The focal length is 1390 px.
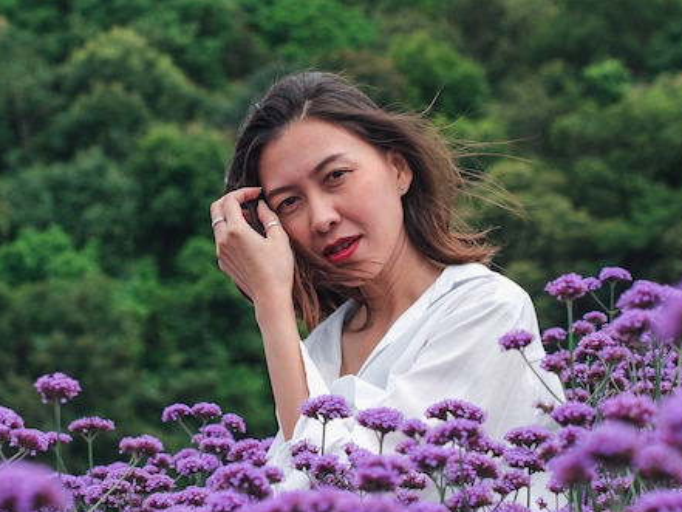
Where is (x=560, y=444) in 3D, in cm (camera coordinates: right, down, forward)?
(30, 26, 193)

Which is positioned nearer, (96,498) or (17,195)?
(96,498)

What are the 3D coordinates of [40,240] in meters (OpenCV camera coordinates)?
(-10.37, -0.53, 47.80)

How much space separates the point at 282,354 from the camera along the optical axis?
10.5ft

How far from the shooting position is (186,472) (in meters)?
2.90

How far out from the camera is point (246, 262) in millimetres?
3495

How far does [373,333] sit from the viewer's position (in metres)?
3.73

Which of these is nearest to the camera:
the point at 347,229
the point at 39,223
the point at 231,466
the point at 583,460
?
the point at 583,460

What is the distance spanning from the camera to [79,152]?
172 ft

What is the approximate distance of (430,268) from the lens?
3.74 meters

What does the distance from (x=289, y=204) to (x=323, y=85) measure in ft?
1.62

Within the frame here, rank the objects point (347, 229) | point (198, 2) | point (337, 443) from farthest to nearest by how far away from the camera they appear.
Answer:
1. point (198, 2)
2. point (347, 229)
3. point (337, 443)

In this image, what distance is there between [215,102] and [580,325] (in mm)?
56483

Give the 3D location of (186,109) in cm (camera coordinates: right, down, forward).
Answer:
(-663, -630, 5942)

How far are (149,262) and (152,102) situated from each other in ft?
40.4

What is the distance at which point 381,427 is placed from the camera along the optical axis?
232 centimetres

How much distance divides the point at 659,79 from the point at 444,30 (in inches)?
717

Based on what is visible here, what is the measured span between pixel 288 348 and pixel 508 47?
219 feet

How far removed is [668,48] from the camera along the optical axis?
61.2 metres

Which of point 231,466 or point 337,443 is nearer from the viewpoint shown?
point 231,466

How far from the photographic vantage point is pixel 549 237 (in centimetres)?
4067

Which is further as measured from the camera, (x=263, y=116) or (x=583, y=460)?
(x=263, y=116)

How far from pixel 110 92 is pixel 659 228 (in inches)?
938
